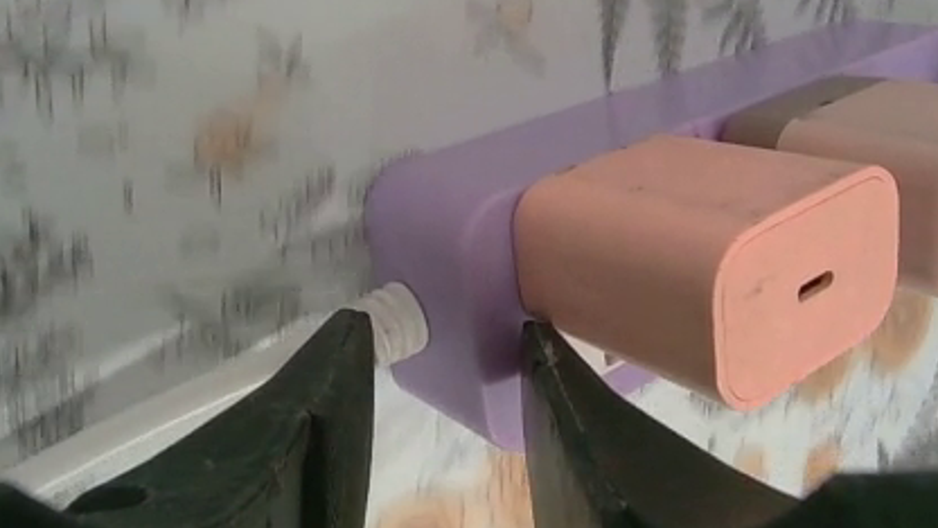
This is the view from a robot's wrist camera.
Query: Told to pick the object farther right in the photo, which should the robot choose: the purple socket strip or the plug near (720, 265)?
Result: the plug
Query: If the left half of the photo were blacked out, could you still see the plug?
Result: yes
